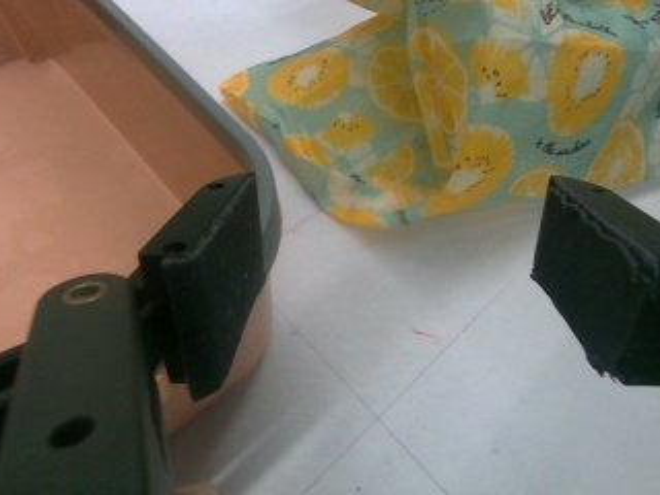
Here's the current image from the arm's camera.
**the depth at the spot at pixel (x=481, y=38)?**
About 7.5 inches

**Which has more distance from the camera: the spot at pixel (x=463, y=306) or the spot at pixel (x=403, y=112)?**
The spot at pixel (x=403, y=112)

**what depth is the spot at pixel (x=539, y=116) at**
About 8.1 inches

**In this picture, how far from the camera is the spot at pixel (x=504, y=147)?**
About 8.2 inches

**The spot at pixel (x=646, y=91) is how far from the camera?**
About 8.5 inches

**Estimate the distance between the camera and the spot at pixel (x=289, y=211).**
About 9.0 inches

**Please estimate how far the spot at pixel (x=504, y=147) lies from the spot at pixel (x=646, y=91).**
About 3.4 inches

